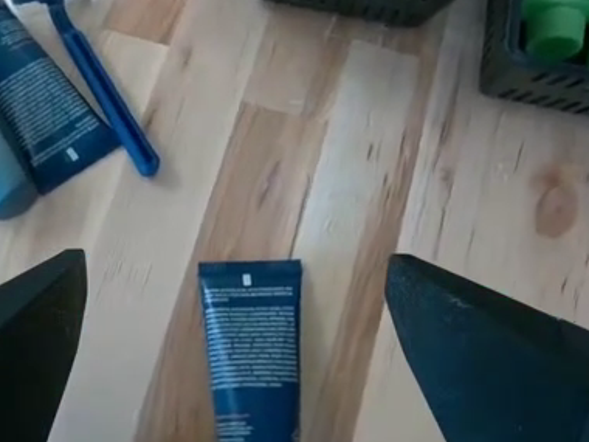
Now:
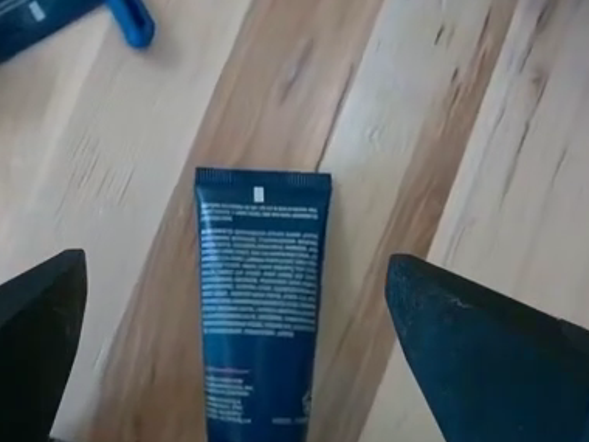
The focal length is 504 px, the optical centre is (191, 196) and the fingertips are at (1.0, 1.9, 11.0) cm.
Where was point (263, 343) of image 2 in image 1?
[259, 392]
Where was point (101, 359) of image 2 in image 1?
[134, 421]
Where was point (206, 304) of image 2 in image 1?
[213, 367]
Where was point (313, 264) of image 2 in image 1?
[292, 330]
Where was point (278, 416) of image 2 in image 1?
out of view
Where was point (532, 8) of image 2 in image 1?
[435, 126]
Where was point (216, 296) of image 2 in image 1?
[220, 360]
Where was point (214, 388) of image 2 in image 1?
[224, 431]
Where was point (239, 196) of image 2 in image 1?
[232, 282]
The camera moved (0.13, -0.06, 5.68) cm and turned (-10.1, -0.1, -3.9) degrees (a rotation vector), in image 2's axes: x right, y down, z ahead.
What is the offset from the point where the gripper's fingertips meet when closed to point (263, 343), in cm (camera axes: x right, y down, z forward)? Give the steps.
In image 1: (259, 392)
Lens distortion: small
Without the rotation = (259, 392) rotated by (10.1, 0.1, 3.9) degrees = (247, 299)
Parallax in y = 299 − 343 = -44 px
Pixels from centre = 299 − 196 = 103 px
Depth = (focal length × move down − pixels from centre × move ahead) ÷ parallax = (504 × (-0.06) − 103 × 5.68) ÷ (-44) = (-30.24 − 585.04) ÷ (-44) = -615.28 ÷ (-44) = 14.0 cm
Right of the camera = (x − centre x) × depth ÷ focal length = (263 − 191) × 14.0 ÷ 504 = 2.0 cm
Down from the camera = (y − centre y) × depth ÷ focal length = (343 − 196) × 14.0 ÷ 504 = 4.1 cm
Offset = (right, down, depth) − fingertips = (2.0, 4.1, 14.0) − (1.0, 1.9, 11.0) = (1.0, 2.2, 3.0) cm
Between the fingers? no
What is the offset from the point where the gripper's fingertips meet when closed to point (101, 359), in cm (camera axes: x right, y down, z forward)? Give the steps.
In image 1: (134, 421)
Lens distortion: small
Without the rotation = (134, 421) rotated by (10.1, 0.1, 3.9) degrees = (127, 317)
Parallax in y = 317 − 359 = -42 px
Pixels from centre = 317 − 196 = 121 px
Depth = (focal length × move down − pixels from centre × move ahead) ÷ parallax = (504 × (-0.06) − 121 × 5.68) ÷ (-42) = (-30.24 − 687.28) ÷ (-42) = -717.52 ÷ (-42) = 17.1 cm
Right of the camera = (x − centre x) × depth ÷ focal length = (101 − 191) × 17.1 ÷ 504 = -3.1 cm
Down from the camera = (y − centre y) × depth ÷ focal length = (359 − 196) × 17.1 ÷ 504 = 5.5 cm
Offset = (right, down, depth) − fingertips = (-3.1, 5.5, 17.1) − (1.0, 1.9, 11.0) = (-4.1, 3.6, 6.1) cm
Between the fingers? no
